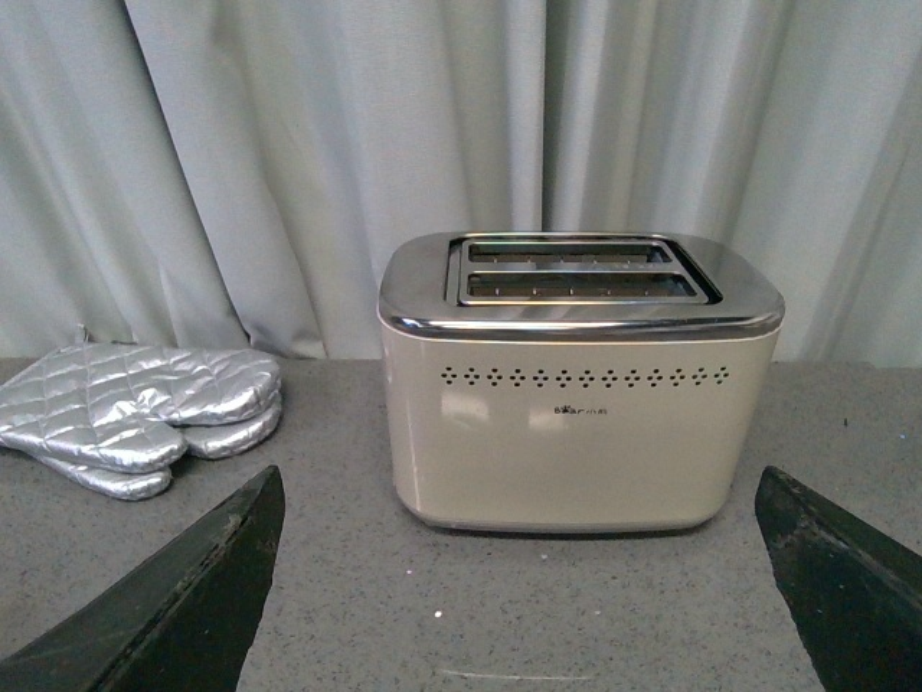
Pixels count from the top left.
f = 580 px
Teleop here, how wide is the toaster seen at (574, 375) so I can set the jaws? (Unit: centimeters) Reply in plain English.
Width-wise, the toaster seen at (574, 375) comes in at 23.0 centimeters.
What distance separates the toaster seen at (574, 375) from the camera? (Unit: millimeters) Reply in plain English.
The z-distance from the camera to the toaster seen at (574, 375) is 336 millimeters.
